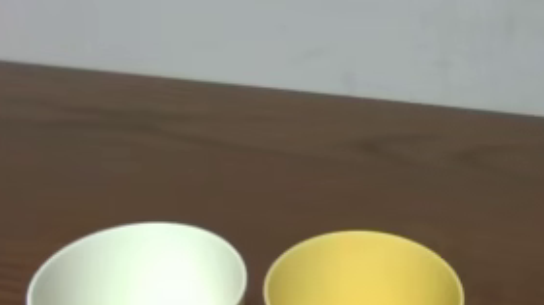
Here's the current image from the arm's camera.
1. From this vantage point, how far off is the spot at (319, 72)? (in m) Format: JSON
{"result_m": 0.588}
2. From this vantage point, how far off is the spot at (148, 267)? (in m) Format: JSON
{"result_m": 0.286}
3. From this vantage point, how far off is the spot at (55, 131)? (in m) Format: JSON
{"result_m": 0.549}
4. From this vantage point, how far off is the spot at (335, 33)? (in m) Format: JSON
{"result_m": 0.566}
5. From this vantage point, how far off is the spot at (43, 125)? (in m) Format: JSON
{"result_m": 0.556}
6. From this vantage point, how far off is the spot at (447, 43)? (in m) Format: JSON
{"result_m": 0.547}
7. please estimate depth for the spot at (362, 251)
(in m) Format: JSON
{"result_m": 0.275}
